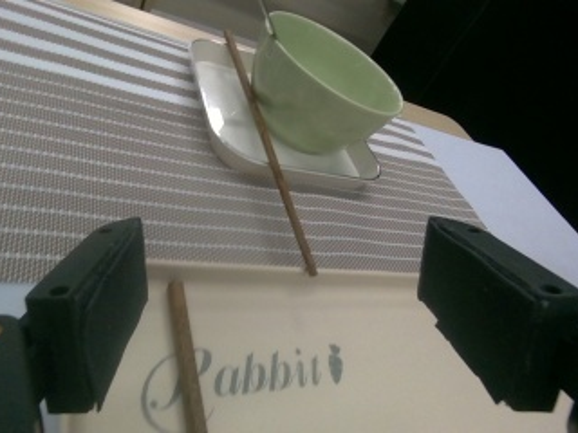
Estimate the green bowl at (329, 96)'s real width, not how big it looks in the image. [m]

~0.101 m

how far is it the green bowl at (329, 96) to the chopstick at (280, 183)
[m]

~0.065 m

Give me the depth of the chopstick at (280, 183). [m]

~0.242 m

